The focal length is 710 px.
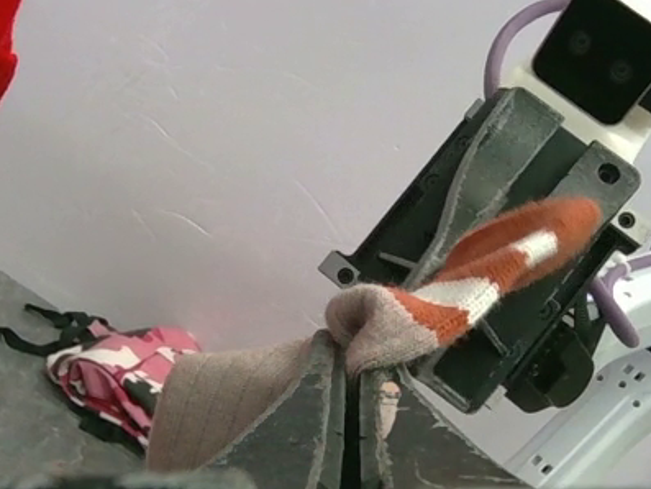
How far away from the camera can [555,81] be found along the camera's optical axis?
265mm

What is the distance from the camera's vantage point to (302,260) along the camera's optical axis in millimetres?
845

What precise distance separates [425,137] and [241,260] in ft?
0.859

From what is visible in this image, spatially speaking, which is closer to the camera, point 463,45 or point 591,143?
point 591,143

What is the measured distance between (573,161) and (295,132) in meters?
0.615

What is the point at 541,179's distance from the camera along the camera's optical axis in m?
0.233

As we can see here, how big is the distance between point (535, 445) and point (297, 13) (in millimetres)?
542

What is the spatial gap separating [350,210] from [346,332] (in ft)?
2.303

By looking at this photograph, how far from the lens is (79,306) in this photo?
2.950 feet

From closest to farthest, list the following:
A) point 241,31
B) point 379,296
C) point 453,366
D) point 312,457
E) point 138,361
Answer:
point 312,457 → point 379,296 → point 453,366 → point 138,361 → point 241,31

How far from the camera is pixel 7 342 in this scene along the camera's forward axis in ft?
2.370

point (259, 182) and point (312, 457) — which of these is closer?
point (312, 457)

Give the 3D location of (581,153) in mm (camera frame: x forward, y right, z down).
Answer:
(239, 88, -31)

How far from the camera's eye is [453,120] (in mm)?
794

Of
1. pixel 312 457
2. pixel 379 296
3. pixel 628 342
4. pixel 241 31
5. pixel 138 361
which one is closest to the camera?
pixel 312 457

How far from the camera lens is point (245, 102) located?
2.759 feet

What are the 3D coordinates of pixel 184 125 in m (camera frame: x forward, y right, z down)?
(0.858, -0.166, -0.141)

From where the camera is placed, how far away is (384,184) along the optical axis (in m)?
0.818

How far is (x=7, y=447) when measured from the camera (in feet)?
1.889

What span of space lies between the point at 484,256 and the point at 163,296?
2.533 feet

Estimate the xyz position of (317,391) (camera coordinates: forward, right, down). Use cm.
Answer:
(10.7, -0.1, 2.2)

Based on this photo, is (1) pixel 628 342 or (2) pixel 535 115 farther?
(1) pixel 628 342

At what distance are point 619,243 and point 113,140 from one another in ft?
2.392
